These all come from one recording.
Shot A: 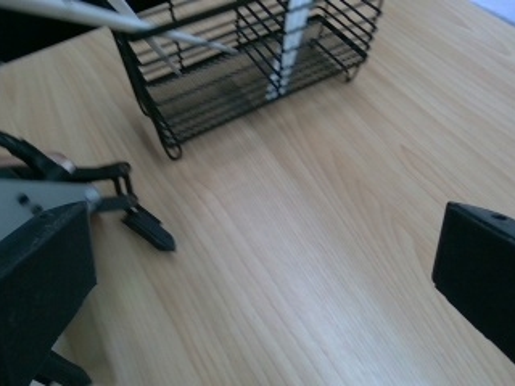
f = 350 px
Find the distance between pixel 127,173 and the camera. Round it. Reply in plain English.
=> From the viewpoint of this photo, pixel 127,173 is 23 centimetres away.
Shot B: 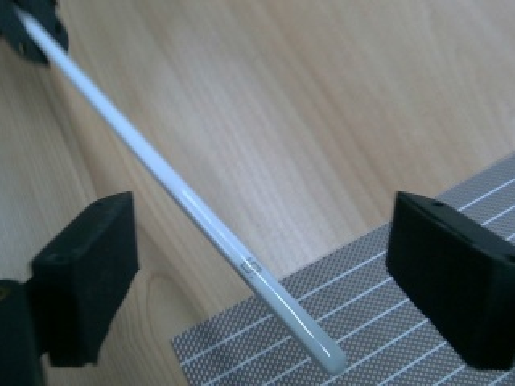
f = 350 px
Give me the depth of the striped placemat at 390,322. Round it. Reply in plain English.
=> The z-distance from the camera to the striped placemat at 390,322 is 18 centimetres.
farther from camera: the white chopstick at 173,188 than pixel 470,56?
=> nope
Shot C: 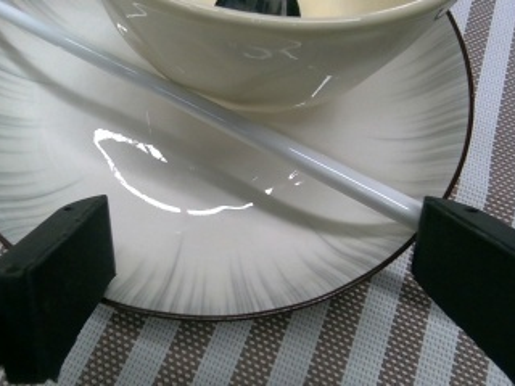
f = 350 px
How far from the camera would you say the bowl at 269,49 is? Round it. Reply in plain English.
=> The photo places the bowl at 269,49 at a depth of 8 centimetres.
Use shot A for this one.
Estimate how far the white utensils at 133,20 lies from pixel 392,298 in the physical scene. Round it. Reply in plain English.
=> The straight-line distance between pixel 392,298 and the white utensils at 133,20 is 23 centimetres.
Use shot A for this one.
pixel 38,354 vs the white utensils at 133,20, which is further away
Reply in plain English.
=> When pixel 38,354 and the white utensils at 133,20 are compared by camera distance, the farther is the white utensils at 133,20.
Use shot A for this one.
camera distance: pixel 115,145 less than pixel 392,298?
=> nope
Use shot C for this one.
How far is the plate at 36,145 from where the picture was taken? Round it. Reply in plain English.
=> The z-distance from the camera to the plate at 36,145 is 12 centimetres.
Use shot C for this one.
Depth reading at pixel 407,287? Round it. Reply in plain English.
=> Pixel 407,287 lies at roughly 13 centimetres from the camera.
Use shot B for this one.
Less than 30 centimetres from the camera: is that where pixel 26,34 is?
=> yep
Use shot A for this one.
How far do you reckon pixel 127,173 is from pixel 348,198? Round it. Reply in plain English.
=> The Euclidean distance from pixel 127,173 to pixel 348,198 measures 17 centimetres.
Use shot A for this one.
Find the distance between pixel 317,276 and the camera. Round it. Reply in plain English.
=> Looking through the camera, pixel 317,276 is about 25 centimetres away.
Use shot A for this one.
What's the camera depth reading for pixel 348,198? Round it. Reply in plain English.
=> The depth at pixel 348,198 is 28 centimetres.
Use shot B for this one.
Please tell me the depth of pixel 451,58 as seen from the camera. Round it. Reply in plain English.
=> Pixel 451,58 lies at roughly 24 centimetres from the camera.
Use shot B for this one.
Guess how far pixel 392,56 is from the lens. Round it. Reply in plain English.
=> Pixel 392,56 lies at roughly 23 centimetres from the camera.
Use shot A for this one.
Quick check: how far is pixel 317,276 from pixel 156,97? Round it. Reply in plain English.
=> The Euclidean distance from pixel 317,276 to pixel 156,97 measures 23 centimetres.
